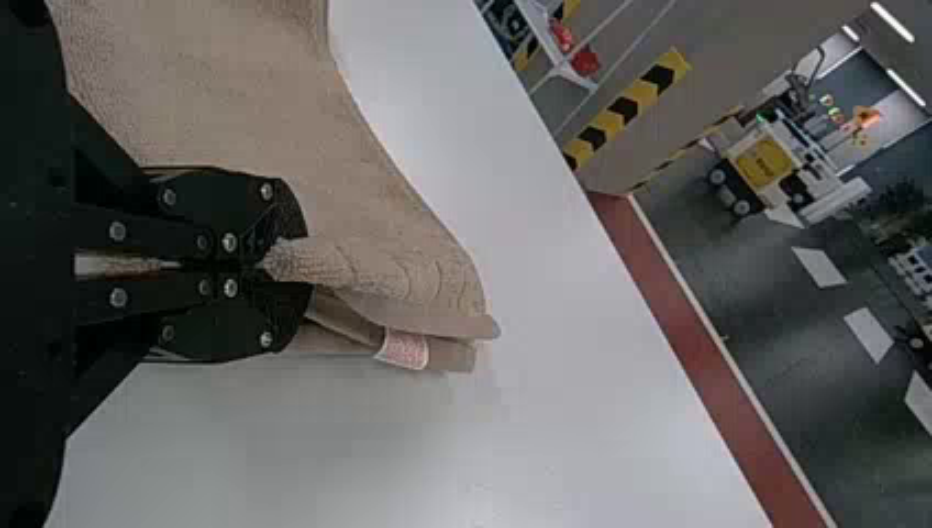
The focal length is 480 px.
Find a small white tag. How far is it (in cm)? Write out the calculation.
Location: (405, 353)
Endpoints: (399, 367), (406, 332)
Size in pixels = √((406 - 399)² + (367 - 332)²) = 36 px
True size ≈ 1.8 cm
Distance = focal length · true size / size in pixels = 480 · 1.8 / 36 = 24.0 cm
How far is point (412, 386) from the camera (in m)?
0.265
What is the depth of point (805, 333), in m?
4.089
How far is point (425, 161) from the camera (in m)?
0.386
